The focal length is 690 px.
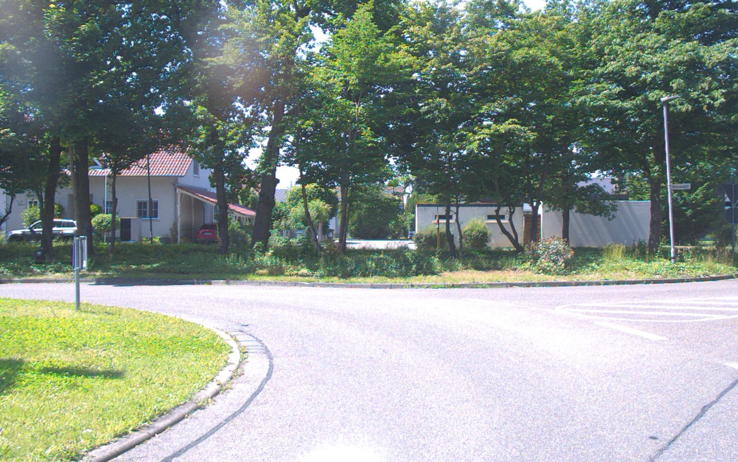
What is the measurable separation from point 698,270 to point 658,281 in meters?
1.90

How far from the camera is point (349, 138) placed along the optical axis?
2483 cm

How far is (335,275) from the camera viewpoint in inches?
741

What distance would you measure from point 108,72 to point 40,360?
1926cm

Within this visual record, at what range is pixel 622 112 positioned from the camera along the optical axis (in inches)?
1010

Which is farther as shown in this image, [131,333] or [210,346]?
[131,333]

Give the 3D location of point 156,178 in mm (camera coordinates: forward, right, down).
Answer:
(42822, -13276, -3108)

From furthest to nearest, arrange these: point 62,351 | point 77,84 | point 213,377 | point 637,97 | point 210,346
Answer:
point 637,97 > point 77,84 > point 210,346 > point 62,351 > point 213,377

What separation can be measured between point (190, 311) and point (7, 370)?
19.7ft

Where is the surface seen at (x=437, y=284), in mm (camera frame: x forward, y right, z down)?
(17400, 1735, 1285)

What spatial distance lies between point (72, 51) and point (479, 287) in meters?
12.9

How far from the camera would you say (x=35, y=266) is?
21.3 m

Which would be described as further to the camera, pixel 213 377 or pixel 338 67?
pixel 338 67

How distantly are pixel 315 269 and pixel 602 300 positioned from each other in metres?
8.35

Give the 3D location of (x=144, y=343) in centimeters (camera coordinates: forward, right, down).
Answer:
(760, -248, 119)

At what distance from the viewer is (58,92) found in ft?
66.1

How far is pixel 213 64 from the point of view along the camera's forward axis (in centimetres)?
1925

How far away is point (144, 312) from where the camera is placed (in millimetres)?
11155

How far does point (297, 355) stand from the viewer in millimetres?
7835

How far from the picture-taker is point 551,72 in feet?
84.0

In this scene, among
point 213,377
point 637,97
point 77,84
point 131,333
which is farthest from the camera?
point 637,97

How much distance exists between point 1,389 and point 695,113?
24.6 m

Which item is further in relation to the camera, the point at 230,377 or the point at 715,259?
the point at 715,259
